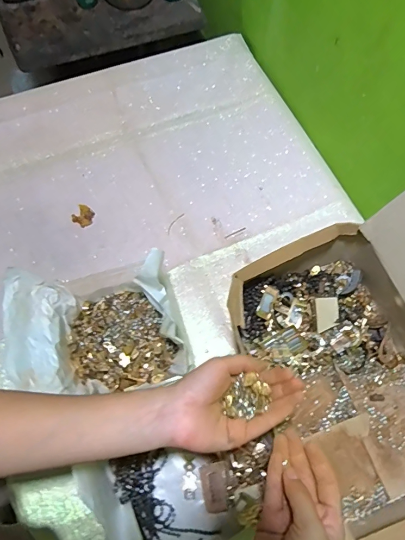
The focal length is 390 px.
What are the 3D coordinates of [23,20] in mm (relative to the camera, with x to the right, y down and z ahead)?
(-354, -495, 823)

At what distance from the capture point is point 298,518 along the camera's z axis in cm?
29.0

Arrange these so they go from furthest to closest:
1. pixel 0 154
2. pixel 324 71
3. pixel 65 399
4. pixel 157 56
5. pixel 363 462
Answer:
pixel 157 56
pixel 0 154
pixel 324 71
pixel 363 462
pixel 65 399

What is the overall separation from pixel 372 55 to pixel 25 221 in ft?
1.810

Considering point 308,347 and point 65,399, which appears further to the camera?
point 308,347

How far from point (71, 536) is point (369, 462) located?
367 mm

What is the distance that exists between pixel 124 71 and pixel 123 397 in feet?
2.087

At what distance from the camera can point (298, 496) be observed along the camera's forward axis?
12.08 inches

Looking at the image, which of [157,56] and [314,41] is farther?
[157,56]

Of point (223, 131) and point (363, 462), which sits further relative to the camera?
point (223, 131)

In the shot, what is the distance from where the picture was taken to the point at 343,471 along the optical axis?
1.529ft

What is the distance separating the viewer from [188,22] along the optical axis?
82.8 cm

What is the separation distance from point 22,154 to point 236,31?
47.5 cm

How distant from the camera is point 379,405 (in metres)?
0.504

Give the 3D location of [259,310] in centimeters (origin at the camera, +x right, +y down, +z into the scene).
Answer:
(7.4, 5.3, 50.6)

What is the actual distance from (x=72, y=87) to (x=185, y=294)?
1.486 ft

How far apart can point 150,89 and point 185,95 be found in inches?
2.58

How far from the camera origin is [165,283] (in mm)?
543

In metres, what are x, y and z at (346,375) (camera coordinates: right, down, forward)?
(0.196, 0.143, 0.520)

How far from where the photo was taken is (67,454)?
0.323 metres

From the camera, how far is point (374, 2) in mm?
473

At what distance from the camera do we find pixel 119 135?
2.328ft

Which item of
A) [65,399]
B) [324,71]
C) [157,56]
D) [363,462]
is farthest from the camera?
[157,56]
